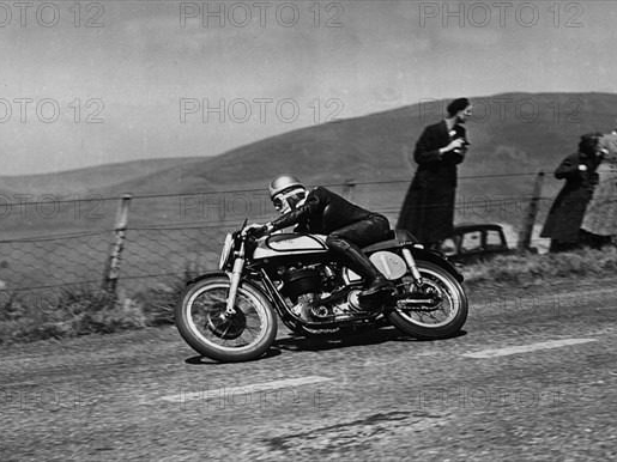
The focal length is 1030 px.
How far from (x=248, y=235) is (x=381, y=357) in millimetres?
1375

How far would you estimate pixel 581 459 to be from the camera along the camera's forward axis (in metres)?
5.02

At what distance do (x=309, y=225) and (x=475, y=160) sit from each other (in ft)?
188

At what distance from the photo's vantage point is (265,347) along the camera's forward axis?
25.8 feet

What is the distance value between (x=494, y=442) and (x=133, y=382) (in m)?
2.94

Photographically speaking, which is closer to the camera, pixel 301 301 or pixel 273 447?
pixel 273 447

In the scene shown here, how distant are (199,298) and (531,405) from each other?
2.83m

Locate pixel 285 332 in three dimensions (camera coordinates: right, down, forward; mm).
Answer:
(-207, 921, 9326)

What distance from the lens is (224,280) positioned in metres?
7.88

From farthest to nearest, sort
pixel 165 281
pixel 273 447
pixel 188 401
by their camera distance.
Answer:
pixel 165 281 → pixel 188 401 → pixel 273 447

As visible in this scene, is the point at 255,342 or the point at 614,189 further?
the point at 614,189

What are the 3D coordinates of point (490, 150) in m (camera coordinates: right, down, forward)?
(10.78, -4.79, 60.84)

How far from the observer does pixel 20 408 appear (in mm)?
6624

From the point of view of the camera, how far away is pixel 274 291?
8.04 meters

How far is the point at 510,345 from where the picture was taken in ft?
26.6

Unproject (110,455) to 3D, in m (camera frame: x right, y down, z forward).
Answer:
(-1.04, 1.18, 5.39)

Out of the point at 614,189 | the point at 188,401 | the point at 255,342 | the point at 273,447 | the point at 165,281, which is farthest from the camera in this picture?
the point at 614,189

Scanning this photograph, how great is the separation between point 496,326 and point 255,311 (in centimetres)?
235

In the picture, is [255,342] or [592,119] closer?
[255,342]

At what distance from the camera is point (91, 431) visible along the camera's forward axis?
5908 millimetres

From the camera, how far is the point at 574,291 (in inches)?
441

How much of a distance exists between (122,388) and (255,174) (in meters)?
64.4

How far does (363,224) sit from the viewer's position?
27.5 feet
